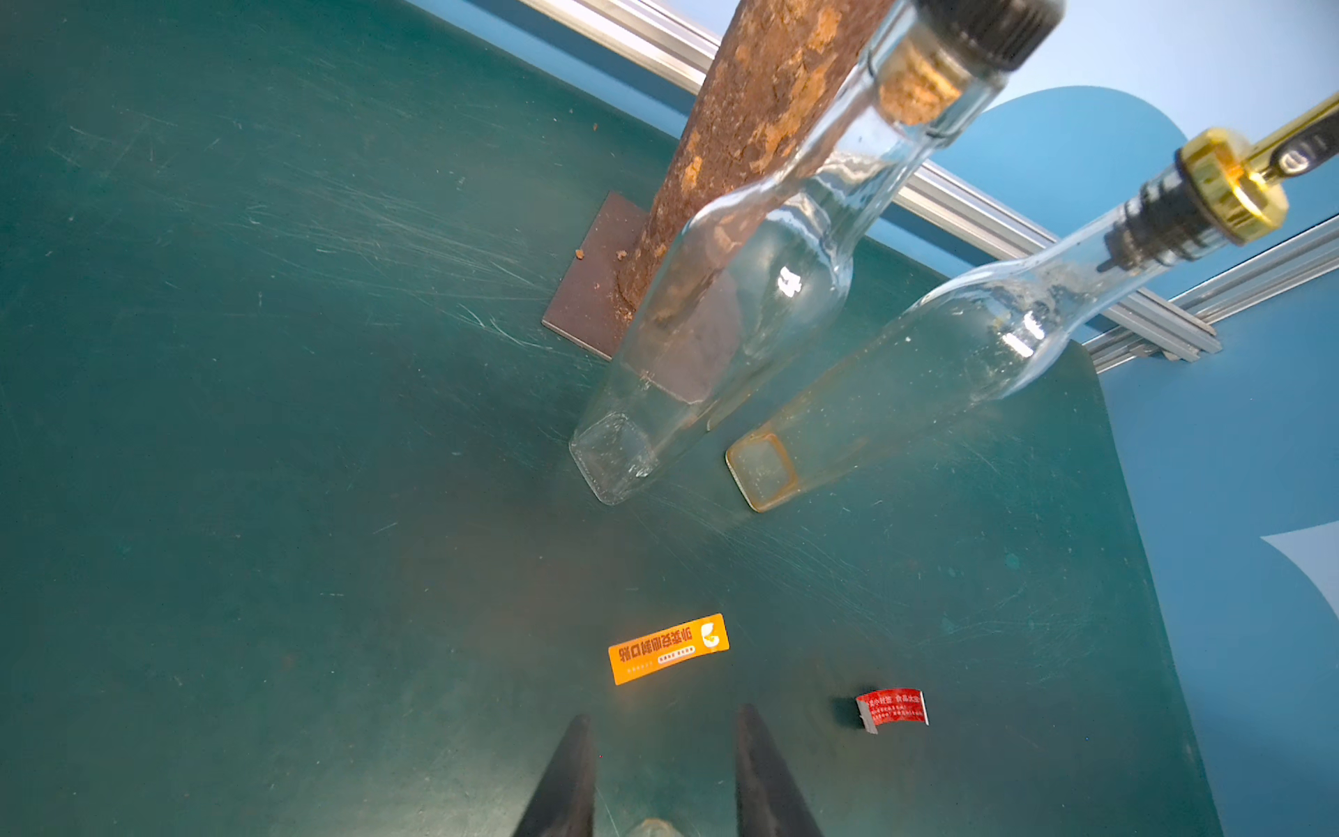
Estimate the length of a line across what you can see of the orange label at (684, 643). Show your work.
Actual span ≈ 7.7 cm
Edges: (611, 666), (725, 631)
Span in the image = √((725 − 611)² + (666 − 631)²) = 119 px
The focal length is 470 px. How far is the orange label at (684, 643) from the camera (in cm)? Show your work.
Depth = focal length × actual span / span in the image = 470 × 7.7 / 119 = 30.4 cm
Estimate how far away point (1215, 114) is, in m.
0.41
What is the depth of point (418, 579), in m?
0.26
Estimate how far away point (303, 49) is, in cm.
32.5
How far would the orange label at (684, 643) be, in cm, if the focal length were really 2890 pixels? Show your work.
Depth = focal length × actual span / span in the image = 2890 × 7.7 / 119 = 187.0 cm
